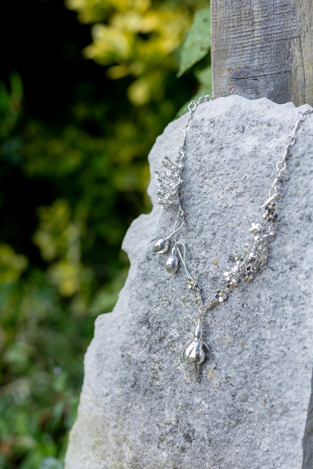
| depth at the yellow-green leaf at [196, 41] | 463 millimetres |
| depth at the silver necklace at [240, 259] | 368 millimetres |
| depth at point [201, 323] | 379 millimetres |
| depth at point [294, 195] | 359 millimetres |
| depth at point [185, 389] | 381 millimetres |
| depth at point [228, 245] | 379 millimetres |
